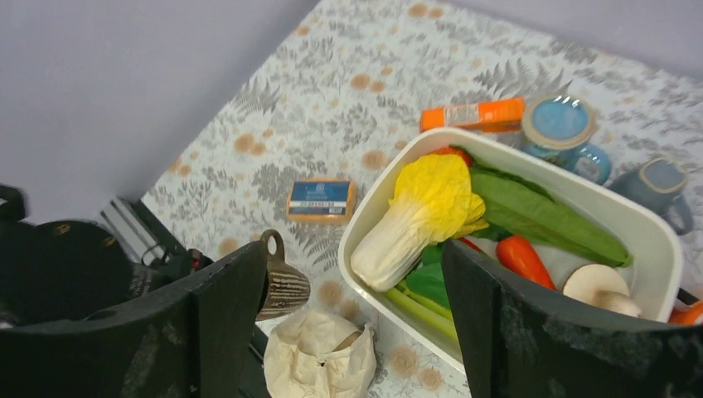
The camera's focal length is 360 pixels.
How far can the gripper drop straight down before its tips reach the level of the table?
The fingertips are 39.9 cm off the table.
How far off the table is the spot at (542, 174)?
The spot at (542, 174) is 7.8 cm above the table.
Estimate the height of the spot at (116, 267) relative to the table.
Measured up from the table, the spot at (116, 267) is at 38.4 cm.
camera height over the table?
The lens's height over the table is 53.8 cm.
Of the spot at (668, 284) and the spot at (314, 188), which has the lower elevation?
Of the spot at (668, 284) and the spot at (314, 188), the spot at (314, 188) is lower.
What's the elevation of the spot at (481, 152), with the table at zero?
Measured up from the table, the spot at (481, 152) is at 7.1 cm.
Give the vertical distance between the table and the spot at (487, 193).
The spot at (487, 193) is 6.7 cm above the table.
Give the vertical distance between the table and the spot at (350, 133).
The spot at (350, 133) is 0.0 cm above the table.
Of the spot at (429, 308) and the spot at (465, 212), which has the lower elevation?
Of the spot at (429, 308) and the spot at (465, 212), the spot at (429, 308) is lower.
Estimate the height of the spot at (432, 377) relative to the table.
The spot at (432, 377) is 0.0 cm above the table.
